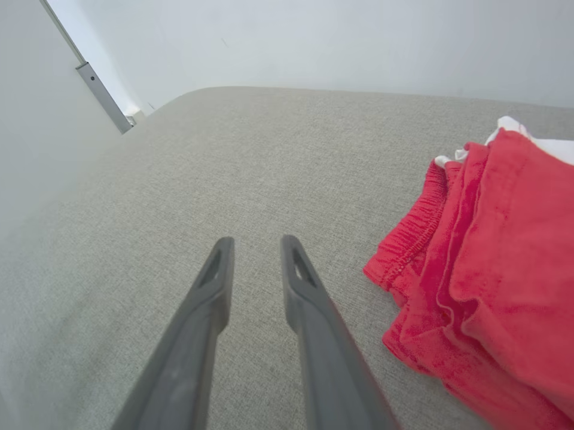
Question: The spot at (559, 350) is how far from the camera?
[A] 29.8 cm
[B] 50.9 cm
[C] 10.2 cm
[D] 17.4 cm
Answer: [C]

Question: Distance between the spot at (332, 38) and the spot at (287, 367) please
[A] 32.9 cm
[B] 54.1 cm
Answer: [B]

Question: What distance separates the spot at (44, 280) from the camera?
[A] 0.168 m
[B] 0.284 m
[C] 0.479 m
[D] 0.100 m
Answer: [B]

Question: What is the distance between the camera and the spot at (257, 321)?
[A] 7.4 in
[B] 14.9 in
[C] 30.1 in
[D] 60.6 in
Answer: [A]

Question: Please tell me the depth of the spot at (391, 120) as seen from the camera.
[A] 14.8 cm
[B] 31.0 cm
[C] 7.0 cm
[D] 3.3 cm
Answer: [B]

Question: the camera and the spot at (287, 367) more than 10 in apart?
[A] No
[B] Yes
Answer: [A]

